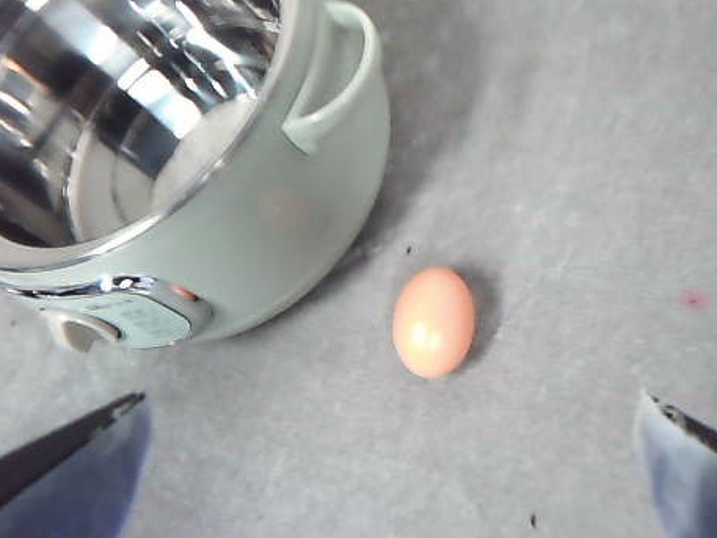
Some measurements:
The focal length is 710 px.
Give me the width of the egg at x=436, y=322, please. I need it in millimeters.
Roughly 44 mm.
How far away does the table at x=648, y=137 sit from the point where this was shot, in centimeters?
The table at x=648, y=137 sits about 39.4 cm away.
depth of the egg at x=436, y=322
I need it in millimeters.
Close to 357 mm.
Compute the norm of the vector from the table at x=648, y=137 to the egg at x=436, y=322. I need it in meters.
0.160 m or so.
